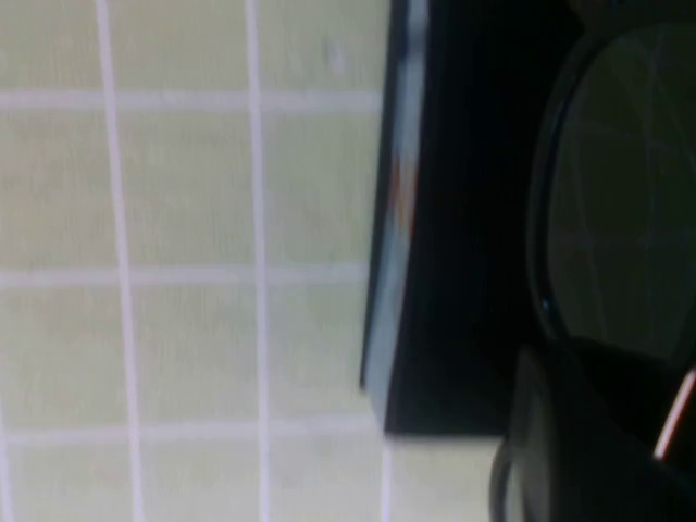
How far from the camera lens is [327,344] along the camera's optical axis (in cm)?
20.5

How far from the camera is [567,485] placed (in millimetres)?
76

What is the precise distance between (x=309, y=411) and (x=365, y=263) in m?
0.051

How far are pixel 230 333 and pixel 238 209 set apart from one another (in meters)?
0.038

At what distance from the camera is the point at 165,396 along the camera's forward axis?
0.204 m

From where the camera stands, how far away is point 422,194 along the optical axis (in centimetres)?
17.0

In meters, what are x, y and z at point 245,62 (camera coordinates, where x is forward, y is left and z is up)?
(0.184, 0.028, 0.059)

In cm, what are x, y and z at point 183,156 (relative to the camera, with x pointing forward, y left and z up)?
(18.8, 4.6, 3.4)

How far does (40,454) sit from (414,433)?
116 mm

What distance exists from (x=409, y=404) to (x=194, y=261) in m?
0.075

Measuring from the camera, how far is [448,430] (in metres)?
0.180

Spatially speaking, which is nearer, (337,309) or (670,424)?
(670,424)

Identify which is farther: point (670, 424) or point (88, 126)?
point (88, 126)

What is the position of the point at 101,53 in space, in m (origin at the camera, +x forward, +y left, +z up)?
(0.179, 0.066, 0.060)

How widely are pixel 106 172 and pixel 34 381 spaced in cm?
6.7

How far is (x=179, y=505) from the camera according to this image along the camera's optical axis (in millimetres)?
213

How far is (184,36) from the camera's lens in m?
0.180

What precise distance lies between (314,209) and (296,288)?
0.025 m

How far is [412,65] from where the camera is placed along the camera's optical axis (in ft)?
0.570

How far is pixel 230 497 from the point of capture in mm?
215
